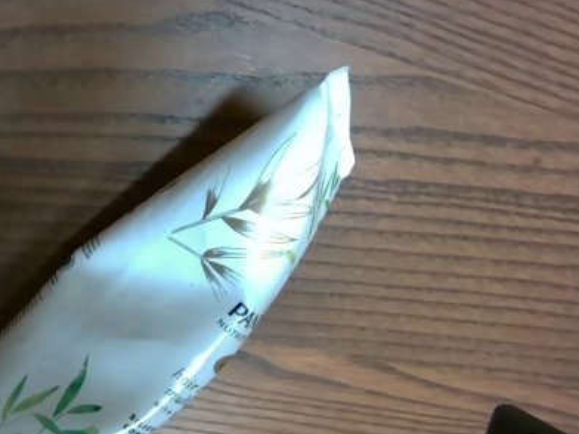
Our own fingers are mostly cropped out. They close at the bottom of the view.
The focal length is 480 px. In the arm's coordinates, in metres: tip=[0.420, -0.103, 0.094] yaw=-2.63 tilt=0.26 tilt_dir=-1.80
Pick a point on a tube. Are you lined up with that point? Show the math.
Tube: at (129, 329)
Where the gripper would land: (192, 332)
Error right in the picture: about -0.018 m
Error up in the picture: about -0.001 m
Picture right, in the arm's axes = (cos(yaw), sin(yaw)) = (cos(-2.63), sin(-2.63)) = (-0.872, -0.490)
Picture up, in the arm's axes = (-sin(yaw), cos(yaw)) = (0.490, -0.872)
Move = error right * picture right + error up * picture up = -0.018 * (-0.872, -0.490) + (-0.001) * (0.490, -0.872) = (0.015, 0.010) m
Target = tip + move = (0.420, -0.103) + (0.015, 0.010) = (0.435, -0.093) m
Length of the move = sqrt(0.015^2 + 0.010^2) = 0.018 m
Lined up (within 0.02 m)? 0.018 < 0.02, so yes
